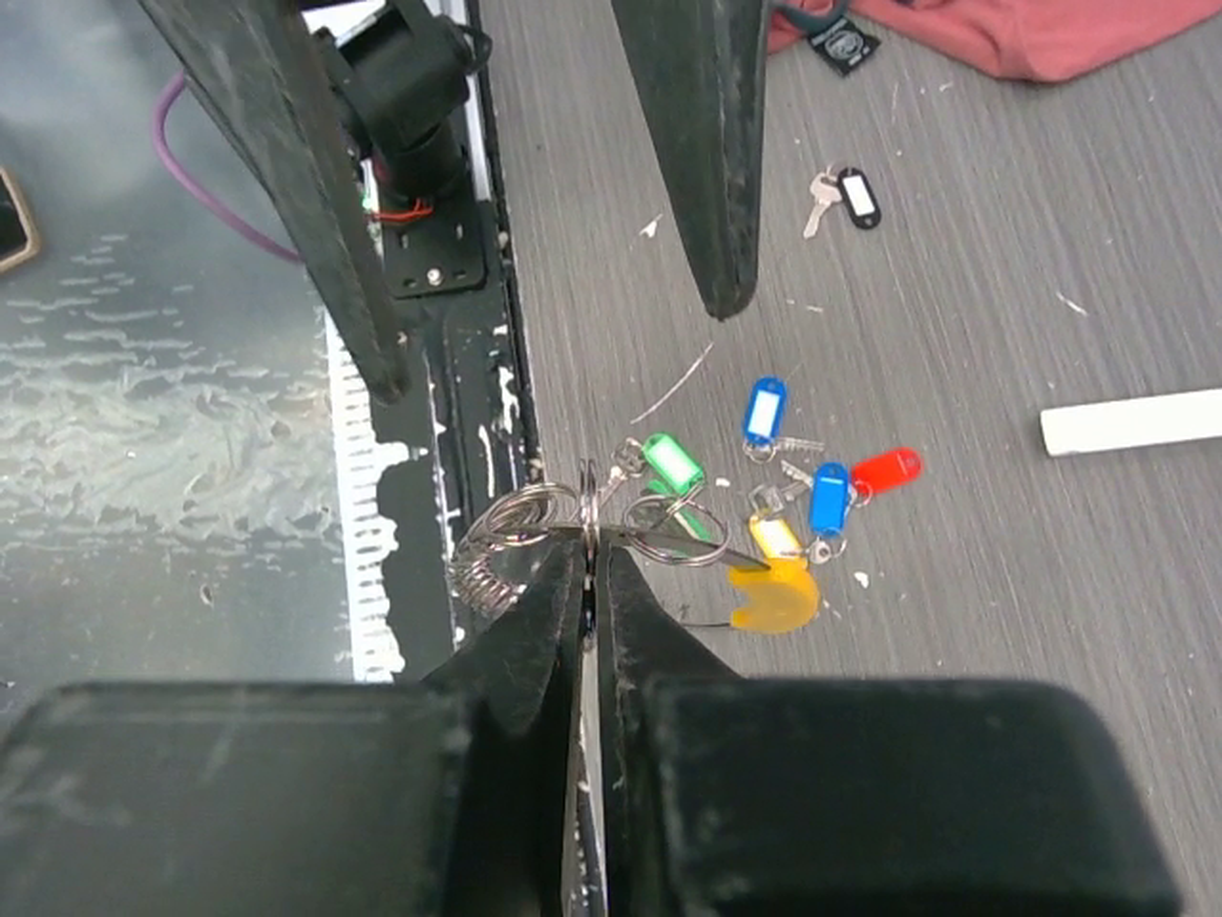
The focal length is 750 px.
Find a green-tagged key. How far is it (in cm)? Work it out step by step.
Location: (669, 457)
Edge pixels: (649, 440), (696, 487)
Size in pixels = √((696 - 649)² + (487 - 440)²) = 66 px
True size ≈ 4.3 cm
Depth = focal length × true size / size in pixels = 750 × 4.3 / 66 = 48.9 cm
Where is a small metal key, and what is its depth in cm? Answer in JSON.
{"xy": [825, 190], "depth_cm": 53.0}
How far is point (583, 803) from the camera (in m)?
0.08
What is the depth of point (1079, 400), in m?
0.49
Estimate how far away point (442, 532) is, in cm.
49.1
